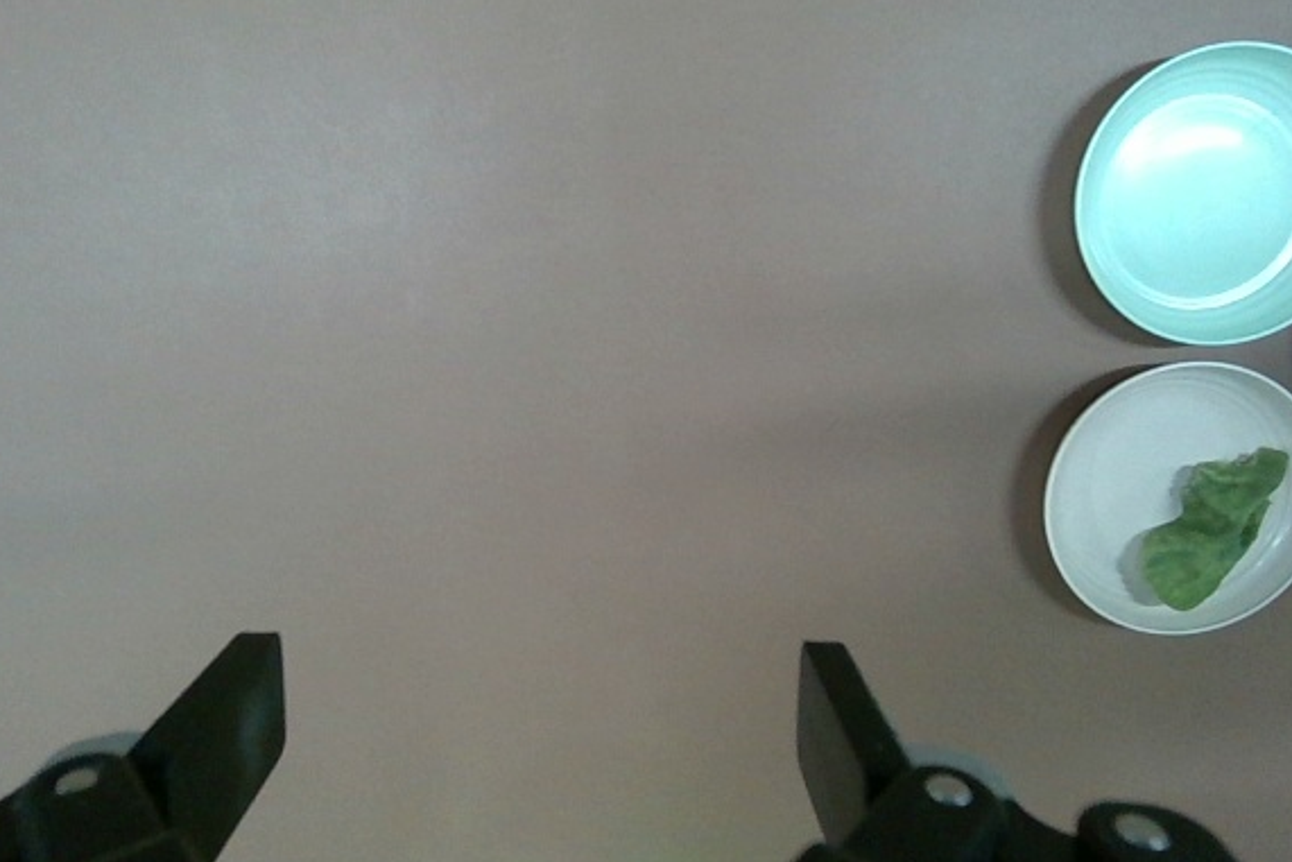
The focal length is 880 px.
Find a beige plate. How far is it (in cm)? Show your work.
Pixel: (1100, 505)
Edge pixels: (1178, 363), (1178, 634)
Size in the image = 634 − 363 = 271 px
Physical size ≈ 19.9 cm
Depth = focal length × physical size ÷ size in the image = 880 × 19.9 ÷ 271 = 64.6 cm
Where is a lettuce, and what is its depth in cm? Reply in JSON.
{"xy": [1218, 523], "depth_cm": 59.7}
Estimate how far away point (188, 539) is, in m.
0.65
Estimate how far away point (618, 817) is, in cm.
67.5
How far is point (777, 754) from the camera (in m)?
0.67
